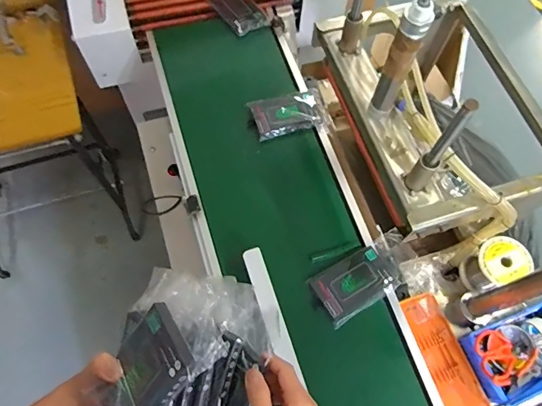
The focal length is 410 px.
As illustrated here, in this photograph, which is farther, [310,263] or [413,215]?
[310,263]

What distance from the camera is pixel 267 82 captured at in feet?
3.51

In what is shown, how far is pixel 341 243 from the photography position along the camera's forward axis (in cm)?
74.5

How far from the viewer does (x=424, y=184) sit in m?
0.57

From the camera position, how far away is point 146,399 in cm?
38.1

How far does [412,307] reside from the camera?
772 millimetres

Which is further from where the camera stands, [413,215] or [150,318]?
[413,215]

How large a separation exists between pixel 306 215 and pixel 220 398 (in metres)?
0.42

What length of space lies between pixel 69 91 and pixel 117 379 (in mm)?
738

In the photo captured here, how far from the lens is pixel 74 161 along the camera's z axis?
1501 millimetres

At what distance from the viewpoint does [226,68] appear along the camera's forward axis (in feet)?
3.52

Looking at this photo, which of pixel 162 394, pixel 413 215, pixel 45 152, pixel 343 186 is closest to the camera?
pixel 162 394

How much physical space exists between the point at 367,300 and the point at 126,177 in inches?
44.60

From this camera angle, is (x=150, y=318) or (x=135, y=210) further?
(x=135, y=210)

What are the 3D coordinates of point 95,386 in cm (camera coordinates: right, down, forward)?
(-18.9, 19.9, 43.7)

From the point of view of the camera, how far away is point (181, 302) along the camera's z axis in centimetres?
43.2

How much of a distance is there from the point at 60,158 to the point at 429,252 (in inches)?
51.21

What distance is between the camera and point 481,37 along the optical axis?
2.390 ft

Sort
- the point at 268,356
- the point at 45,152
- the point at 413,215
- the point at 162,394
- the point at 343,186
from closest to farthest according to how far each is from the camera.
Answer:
the point at 162,394 → the point at 268,356 → the point at 413,215 → the point at 343,186 → the point at 45,152

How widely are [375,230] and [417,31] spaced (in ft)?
1.23

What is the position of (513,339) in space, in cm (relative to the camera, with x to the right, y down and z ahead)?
(44.6, 25.1, 72.9)

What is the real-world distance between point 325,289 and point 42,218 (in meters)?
1.21

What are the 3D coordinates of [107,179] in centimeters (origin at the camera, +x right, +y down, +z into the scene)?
(-60.0, -8.4, 152.7)
